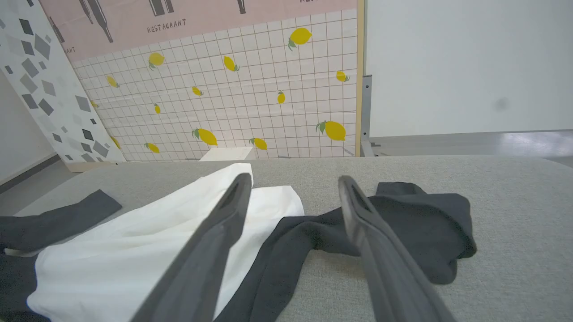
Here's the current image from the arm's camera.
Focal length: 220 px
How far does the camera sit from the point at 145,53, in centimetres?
88.6

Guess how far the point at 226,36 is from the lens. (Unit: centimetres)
79.7

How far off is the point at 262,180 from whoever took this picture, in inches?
15.1

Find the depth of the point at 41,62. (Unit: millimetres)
996

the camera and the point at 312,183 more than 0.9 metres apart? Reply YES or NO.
NO

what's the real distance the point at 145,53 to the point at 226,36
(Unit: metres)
0.370

